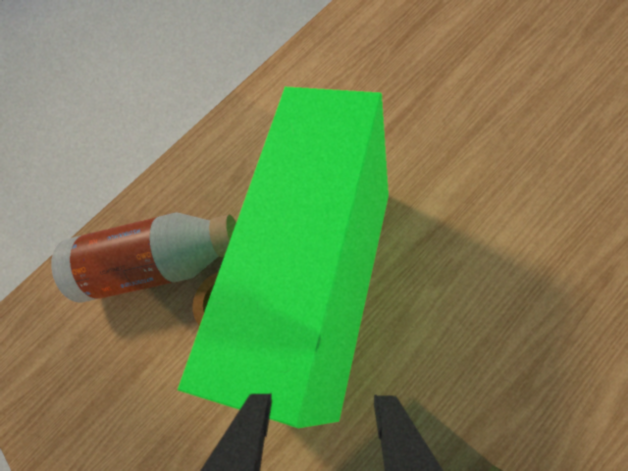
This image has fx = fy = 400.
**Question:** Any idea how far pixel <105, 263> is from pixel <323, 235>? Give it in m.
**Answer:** around 0.184 metres

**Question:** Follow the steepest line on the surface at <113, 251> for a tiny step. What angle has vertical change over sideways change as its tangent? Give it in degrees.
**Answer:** around 12°

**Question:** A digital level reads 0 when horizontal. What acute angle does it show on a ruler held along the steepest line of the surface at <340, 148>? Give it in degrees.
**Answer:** around 0°

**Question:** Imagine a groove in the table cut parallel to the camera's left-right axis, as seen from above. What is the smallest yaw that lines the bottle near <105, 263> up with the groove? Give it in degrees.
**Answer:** around 9°

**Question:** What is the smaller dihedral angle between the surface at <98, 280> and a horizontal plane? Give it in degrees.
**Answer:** around 52°

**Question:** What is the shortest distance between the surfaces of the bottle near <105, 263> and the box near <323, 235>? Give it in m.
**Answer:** around 0.042 metres

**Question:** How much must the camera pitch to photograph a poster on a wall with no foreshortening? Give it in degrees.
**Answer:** around 64°

